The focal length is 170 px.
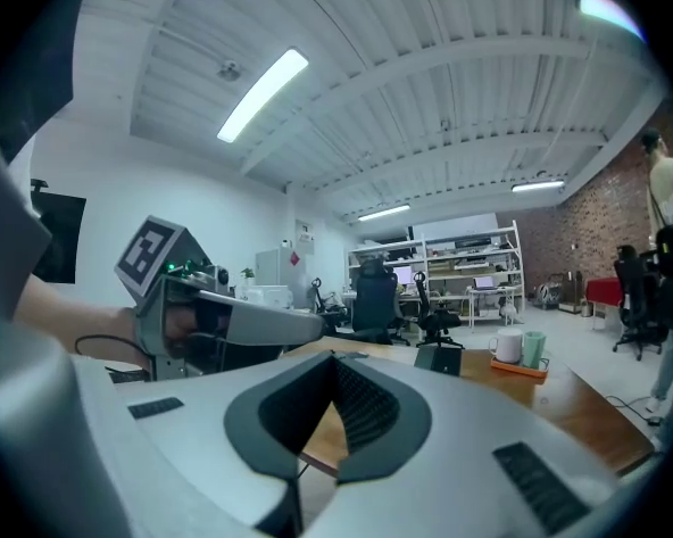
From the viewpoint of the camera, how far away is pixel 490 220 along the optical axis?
3.979 metres

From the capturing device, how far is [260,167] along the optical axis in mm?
2436

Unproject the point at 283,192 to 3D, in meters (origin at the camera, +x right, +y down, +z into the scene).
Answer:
(-0.992, -1.434, 2.982)

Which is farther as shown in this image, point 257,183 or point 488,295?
point 488,295

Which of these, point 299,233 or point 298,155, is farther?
point 299,233

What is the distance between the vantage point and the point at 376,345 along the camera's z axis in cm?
74.7

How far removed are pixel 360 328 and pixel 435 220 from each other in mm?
3666

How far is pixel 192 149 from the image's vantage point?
5.350 feet

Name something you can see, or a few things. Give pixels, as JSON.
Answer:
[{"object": "shelves", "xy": [468, 264]}]

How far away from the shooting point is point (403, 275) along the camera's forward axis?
3.277 metres

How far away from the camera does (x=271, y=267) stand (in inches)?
84.13

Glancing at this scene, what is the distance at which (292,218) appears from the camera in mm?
2853

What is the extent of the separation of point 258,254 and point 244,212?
69.2 centimetres

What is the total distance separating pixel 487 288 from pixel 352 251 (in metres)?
3.009

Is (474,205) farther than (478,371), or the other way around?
(474,205)

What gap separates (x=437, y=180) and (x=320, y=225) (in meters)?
2.525

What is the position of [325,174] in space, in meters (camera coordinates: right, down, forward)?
(-0.188, -1.675, 2.804)

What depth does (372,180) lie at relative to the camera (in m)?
2.685
